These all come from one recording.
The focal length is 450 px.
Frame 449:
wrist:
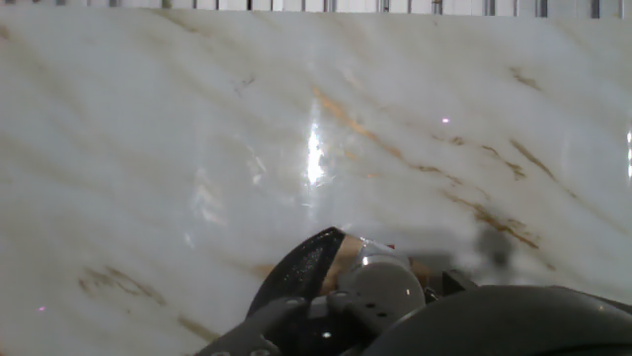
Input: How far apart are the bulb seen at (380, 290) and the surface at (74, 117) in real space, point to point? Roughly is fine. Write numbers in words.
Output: Two hundred ninety-one millimetres
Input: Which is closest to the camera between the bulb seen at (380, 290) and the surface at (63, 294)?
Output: The bulb seen at (380, 290)
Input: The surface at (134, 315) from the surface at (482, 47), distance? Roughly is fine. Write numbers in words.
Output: Three hundred sixty-three millimetres
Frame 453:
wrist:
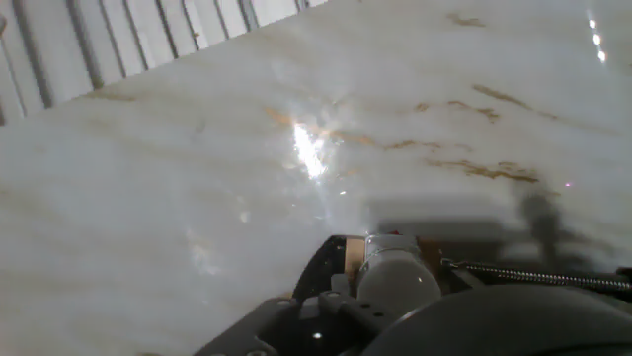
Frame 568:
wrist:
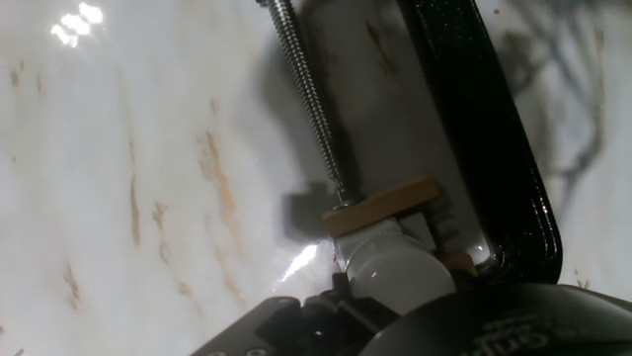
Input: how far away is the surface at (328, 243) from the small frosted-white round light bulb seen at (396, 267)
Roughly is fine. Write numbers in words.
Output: One hundred seventeen millimetres
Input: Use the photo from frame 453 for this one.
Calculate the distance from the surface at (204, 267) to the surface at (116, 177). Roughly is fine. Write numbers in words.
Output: One hundred three millimetres
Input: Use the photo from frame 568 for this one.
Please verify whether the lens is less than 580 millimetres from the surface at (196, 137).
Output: Yes
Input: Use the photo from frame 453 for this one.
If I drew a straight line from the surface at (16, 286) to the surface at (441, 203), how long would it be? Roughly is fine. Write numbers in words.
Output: Three hundred fifty-three millimetres
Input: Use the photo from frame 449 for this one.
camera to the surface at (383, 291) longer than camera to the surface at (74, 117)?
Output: No
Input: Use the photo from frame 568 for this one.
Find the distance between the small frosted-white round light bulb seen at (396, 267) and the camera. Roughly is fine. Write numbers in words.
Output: One hundred ninety-six millimetres
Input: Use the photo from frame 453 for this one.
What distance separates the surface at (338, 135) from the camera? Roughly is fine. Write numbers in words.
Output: Three hundred sixty-five millimetres
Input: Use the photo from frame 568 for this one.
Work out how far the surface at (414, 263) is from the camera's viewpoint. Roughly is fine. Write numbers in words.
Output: One hundred ninety-five millimetres
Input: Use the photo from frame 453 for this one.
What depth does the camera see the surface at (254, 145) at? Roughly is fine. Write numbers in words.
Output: Three hundred sixty-five millimetres
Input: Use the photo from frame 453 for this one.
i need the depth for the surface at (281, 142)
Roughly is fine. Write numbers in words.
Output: Three hundred sixty-five millimetres
